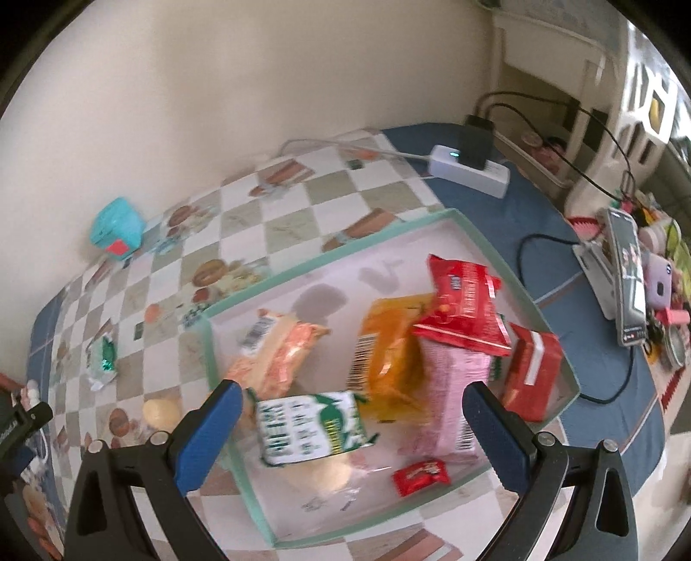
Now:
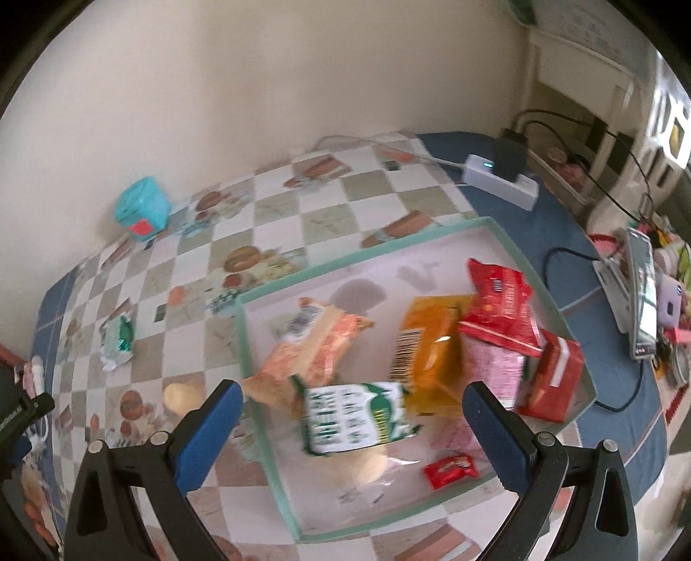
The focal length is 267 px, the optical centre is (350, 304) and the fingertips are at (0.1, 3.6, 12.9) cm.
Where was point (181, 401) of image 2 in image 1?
[159, 415]
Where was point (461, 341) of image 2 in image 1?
[420, 344]
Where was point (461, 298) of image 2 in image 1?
[422, 298]
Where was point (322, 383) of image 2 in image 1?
[276, 395]
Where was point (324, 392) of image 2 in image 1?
[273, 405]
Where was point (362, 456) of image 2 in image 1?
[321, 465]
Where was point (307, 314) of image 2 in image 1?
[261, 326]
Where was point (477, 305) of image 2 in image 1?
[434, 306]
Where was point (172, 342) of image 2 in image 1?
[150, 359]
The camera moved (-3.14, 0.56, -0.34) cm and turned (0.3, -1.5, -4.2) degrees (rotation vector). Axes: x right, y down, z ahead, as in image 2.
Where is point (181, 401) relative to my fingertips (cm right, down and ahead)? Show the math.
In image 1: (159, 415)
Lens distortion: too large to triangulate
Estimated depth: about 20.4 cm
Right of the camera: about -16.1 cm
Down from the camera: about 9.3 cm
Offset = (right, down, depth) - fingertips = (-16.1, 9.3, 20.4) - (0.1, 3.6, 12.9) = (-16.2, 5.7, 7.5) cm
Between the fingers? no
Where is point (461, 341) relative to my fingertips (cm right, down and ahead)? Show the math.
In image 1: (420, 344)
Lens distortion: too large to triangulate
Estimated depth: about 18.8 cm
Right of the camera: about 8.5 cm
Down from the camera: about 2.8 cm
Offset = (right, down, depth) - fingertips = (8.5, 2.8, 18.8) - (0.1, 3.6, 12.9) = (8.4, -0.8, 5.9) cm
Between the fingers? no
